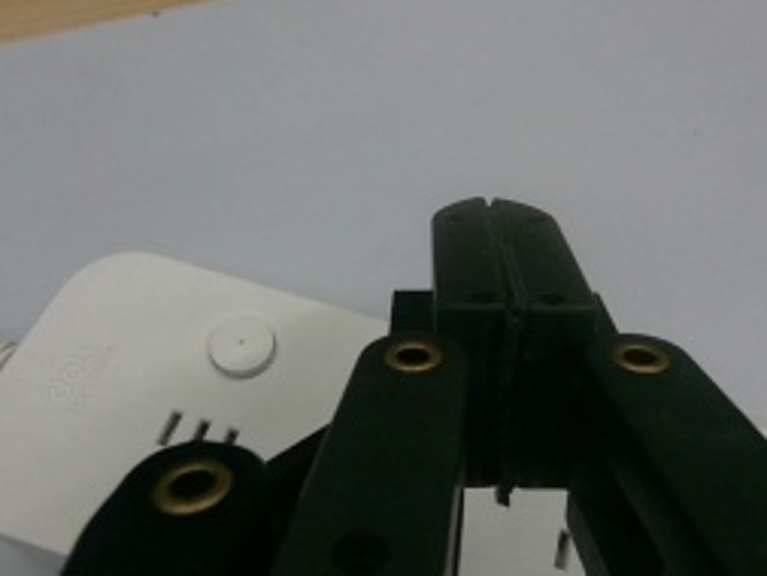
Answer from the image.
Question: What width must the gripper clear to close on the button?
Answer: Just about 15 mm.

Question: How far is the button from me, looking through this camera?
Answer: The depth is 147 mm.

